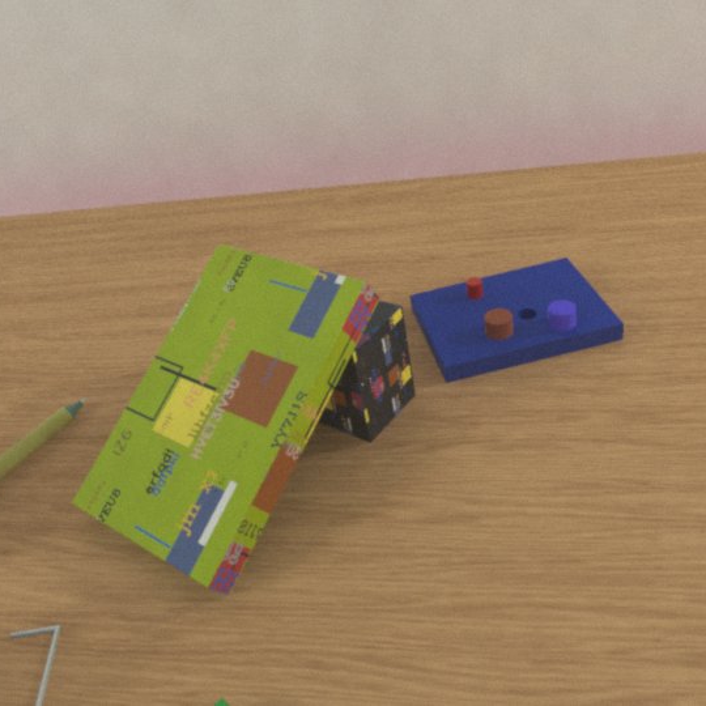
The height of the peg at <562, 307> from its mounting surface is 1.4 centimetres.
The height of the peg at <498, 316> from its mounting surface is 1.4 centimetres.
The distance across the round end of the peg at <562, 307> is 2.0 centimetres.
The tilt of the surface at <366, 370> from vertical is 0 degrees.
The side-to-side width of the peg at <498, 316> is 2.1 centimetres.
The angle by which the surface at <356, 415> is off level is 90 degrees.
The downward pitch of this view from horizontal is 36 degrees.
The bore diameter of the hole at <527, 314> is 1.5 centimetres.
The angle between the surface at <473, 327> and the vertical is 90 degrees.
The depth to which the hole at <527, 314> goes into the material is 0.8 centimetres.
